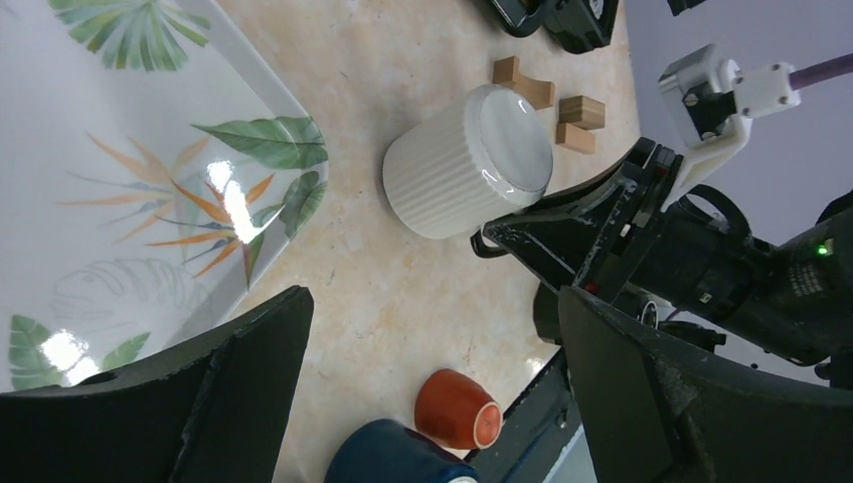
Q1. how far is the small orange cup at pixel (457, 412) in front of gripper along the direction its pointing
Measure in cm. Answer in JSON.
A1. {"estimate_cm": 4}

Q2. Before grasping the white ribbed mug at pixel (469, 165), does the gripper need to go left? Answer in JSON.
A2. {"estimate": false}

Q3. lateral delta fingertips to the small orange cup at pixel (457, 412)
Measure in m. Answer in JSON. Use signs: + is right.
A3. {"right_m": 0.02}

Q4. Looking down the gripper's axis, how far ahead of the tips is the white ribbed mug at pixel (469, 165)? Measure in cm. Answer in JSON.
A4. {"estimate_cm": 14}

